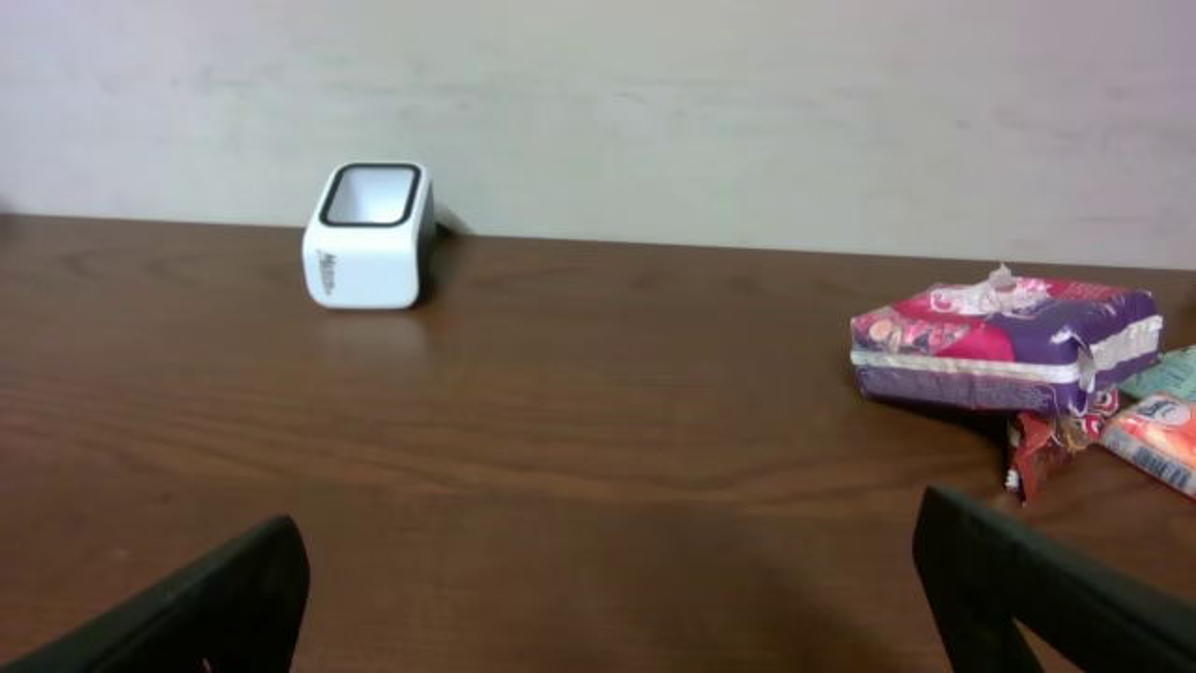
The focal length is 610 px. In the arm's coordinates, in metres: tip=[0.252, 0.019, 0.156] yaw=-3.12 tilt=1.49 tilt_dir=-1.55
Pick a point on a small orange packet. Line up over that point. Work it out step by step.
Small orange packet: at (1148, 436)
Spot straight below the gripper: below the picture
Offset right in the picture: about 0.308 m
Offset up in the picture: about 0.197 m
Picture right, in the arm's axes = (cos(yaw), sin(yaw)) = (cos(-3.12), sin(-3.12)) = (-1.000, -0.022)
Picture up, in the arm's axes = (-sin(yaw), cos(yaw)) = (0.022, -1.000)
Move = offset right * picture right + offset up * picture up = 0.308 * (-1.000, -0.022) + 0.197 * (0.022, -1.000) = (-0.304, -0.204) m
Goal = tip + move = (0.252, 0.019) + (-0.304, -0.204) = (-0.052, -0.185) m
Distance to move = sqrt((-0.304)^2 + (-0.204)^2) = 0.366 m
Lined up already (within 0.02 m)? 0.366 >= 0.02, so no
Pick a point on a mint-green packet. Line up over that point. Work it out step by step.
Mint-green packet: at (1168, 376)
Spot straight below the gripper: below the picture
Offset right in the picture: about 0.349 m
Offset up in the picture: about 0.241 m
Picture right, in the arm's axes = (cos(yaw), sin(yaw)) = (cos(-3.12), sin(-3.12)) = (-1.000, -0.022)
Picture up, in the arm's axes = (-sin(yaw), cos(yaw)) = (0.022, -1.000)
Move = offset right * picture right + offset up * picture up = 0.349 * (-1.000, -0.022) + 0.241 * (0.022, -1.000) = (-0.344, -0.249) m
Goal = tip + move = (0.252, 0.019) + (-0.344, -0.249) = (-0.092, -0.230) m
Distance to move = sqrt((-0.344)^2 + (-0.249)^2) = 0.425 m
Lined up already (within 0.02 m)? 0.425 >= 0.02, so no
